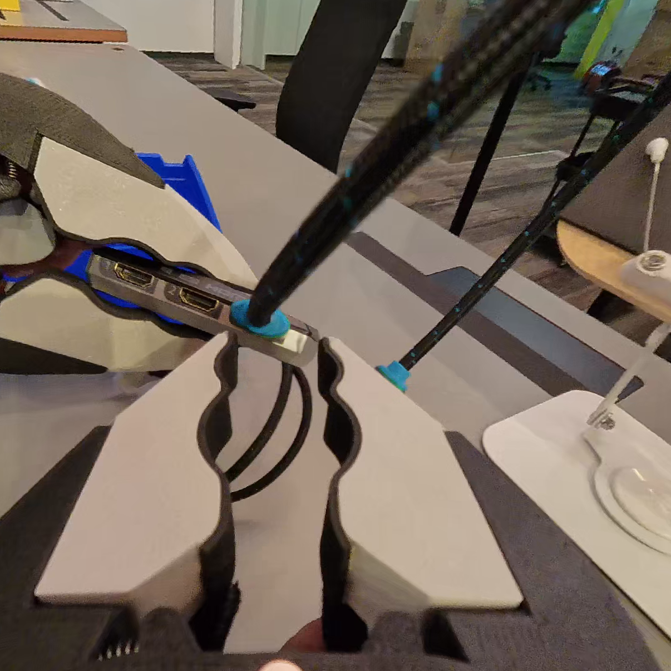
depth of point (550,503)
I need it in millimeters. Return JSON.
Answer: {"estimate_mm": 354}
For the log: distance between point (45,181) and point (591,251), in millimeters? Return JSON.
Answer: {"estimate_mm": 319}
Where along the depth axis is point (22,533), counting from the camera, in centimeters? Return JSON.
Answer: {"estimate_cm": 6.3}
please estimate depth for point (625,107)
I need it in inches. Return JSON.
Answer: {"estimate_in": 81.4}
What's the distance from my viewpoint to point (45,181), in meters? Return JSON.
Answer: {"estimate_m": 0.145}
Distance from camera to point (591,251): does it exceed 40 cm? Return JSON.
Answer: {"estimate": false}
